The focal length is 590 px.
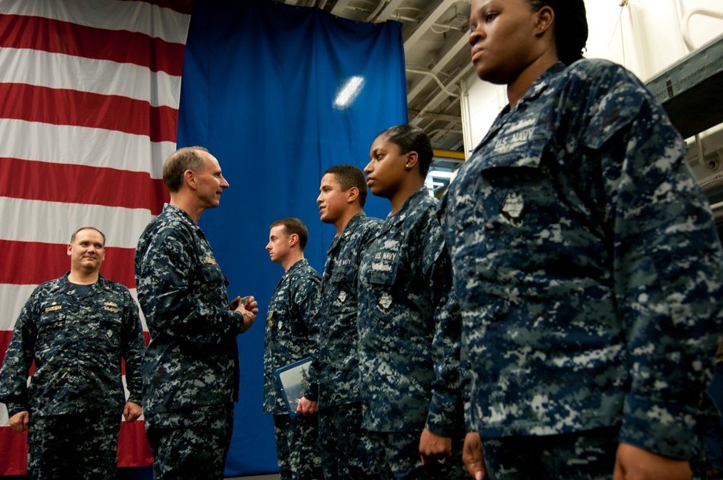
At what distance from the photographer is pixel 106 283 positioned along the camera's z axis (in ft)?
9.92

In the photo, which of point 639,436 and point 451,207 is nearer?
point 639,436

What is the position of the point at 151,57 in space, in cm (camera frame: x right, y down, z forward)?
(-168, -146, 467)

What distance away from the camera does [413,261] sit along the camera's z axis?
160cm

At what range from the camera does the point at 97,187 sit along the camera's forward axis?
167 inches

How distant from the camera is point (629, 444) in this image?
0.66 m

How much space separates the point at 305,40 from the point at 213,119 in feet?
3.84

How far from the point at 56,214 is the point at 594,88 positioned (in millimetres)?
4117

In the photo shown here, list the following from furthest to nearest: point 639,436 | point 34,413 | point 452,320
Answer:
point 34,413 → point 452,320 → point 639,436

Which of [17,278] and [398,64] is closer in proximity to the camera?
[17,278]

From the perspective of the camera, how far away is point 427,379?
149 cm

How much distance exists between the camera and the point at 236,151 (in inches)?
186

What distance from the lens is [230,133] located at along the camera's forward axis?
4.75 metres

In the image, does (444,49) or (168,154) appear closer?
(168,154)

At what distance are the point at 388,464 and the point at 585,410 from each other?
3.00 ft

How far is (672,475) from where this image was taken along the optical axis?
2.10ft

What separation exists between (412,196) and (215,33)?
149 inches

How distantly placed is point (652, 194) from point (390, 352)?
0.94 meters

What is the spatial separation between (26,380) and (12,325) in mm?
1279

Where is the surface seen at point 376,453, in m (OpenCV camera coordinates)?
(0.04, 0.59, 1.62)

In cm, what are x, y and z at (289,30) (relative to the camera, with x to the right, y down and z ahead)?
(-64, -187, 520)

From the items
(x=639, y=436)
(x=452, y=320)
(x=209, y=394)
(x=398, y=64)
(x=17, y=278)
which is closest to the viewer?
(x=639, y=436)

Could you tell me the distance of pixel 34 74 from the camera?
4.29 meters
